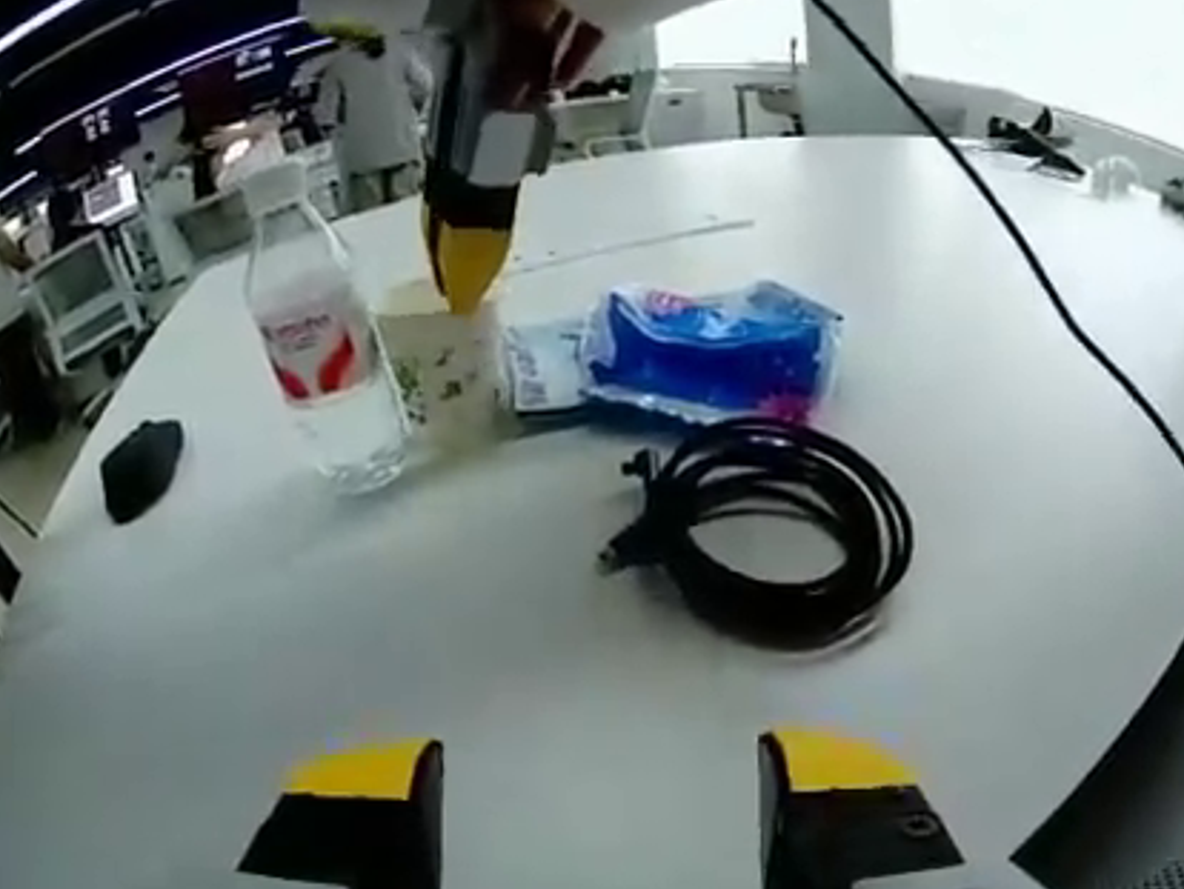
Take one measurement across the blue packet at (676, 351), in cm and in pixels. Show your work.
Actual span ≈ 13.8 cm
Endpoints: (584, 351), (833, 351)
Span in the image = 833 - 584 = 249 px
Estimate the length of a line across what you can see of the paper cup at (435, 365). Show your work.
Actual span ≈ 5.3 cm
Endpoints: (392, 368), (495, 362)
Span in the image = √((495 - 392)² + (368 - 362)²) = 103 px
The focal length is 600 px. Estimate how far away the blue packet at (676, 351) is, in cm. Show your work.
Depth = focal length × actual span / span in the image = 600 × 13.8 / 249 = 33.3 cm
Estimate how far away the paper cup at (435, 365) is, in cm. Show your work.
Depth = focal length × actual span / span in the image = 600 × 5.3 / 103 = 30.9 cm
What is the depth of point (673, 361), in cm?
32.6
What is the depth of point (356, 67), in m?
2.06
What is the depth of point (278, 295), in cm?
23.5
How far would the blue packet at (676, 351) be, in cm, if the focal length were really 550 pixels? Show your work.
Depth = focal length × actual span / span in the image = 550 × 13.8 / 249 = 30.5 cm
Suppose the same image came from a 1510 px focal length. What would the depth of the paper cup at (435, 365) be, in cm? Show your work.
Depth = focal length × actual span / span in the image = 1510 × 5.3 / 103 = 77.7 cm
